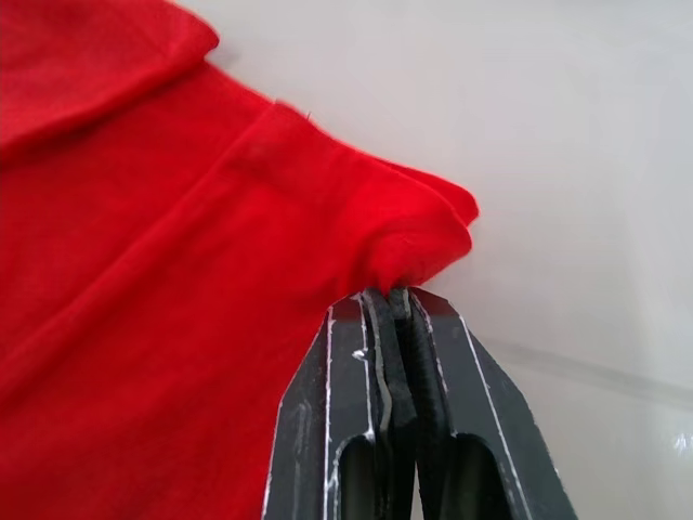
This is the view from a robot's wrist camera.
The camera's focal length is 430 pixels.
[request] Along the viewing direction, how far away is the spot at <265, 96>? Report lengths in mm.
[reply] 142 millimeters
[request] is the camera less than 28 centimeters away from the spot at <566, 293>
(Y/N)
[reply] Y
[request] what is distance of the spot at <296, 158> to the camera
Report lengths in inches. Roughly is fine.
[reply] 5 inches
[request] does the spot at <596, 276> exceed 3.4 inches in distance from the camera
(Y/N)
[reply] Y
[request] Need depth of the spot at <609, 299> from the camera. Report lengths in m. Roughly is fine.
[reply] 0.12 meters
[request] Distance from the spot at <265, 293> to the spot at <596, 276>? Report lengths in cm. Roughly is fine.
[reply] 9 centimeters
